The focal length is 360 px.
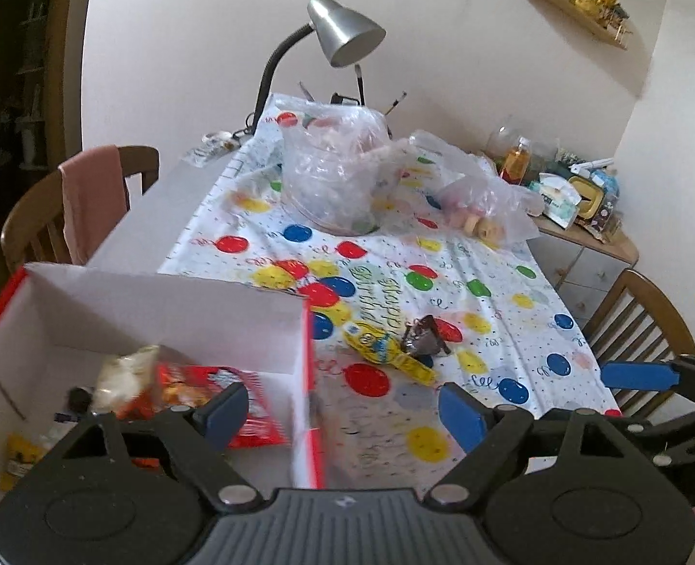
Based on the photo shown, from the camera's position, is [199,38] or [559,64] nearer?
[199,38]

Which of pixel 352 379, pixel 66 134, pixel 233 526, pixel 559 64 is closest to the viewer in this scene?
pixel 233 526

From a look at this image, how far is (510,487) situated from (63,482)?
89mm

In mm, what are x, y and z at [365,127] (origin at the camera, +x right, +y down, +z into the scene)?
(29, -246, 538)

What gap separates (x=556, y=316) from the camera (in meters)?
0.573

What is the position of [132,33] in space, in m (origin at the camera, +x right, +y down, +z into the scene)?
(-0.611, -0.729, 0.714)

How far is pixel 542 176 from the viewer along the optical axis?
0.938 metres

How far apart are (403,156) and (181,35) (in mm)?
756

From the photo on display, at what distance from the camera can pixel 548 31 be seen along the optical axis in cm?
78.8

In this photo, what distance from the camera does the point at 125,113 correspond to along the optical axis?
2.830 feet

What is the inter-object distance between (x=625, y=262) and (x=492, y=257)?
2.269 ft

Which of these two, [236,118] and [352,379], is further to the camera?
[236,118]

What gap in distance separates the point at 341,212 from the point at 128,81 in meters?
0.838

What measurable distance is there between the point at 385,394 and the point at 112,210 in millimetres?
684

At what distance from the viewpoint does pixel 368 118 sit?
539 mm

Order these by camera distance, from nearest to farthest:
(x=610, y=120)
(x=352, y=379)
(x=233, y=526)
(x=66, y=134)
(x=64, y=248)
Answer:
(x=233, y=526)
(x=352, y=379)
(x=64, y=248)
(x=610, y=120)
(x=66, y=134)

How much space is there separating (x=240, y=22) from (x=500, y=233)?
2.786ft

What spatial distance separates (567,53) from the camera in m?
0.829

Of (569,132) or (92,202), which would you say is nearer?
(92,202)

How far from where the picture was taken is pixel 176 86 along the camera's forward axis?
0.844 metres

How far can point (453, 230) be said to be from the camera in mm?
719

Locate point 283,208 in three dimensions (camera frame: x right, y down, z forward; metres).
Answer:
(-0.110, -0.128, 0.610)

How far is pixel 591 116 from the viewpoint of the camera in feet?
3.145
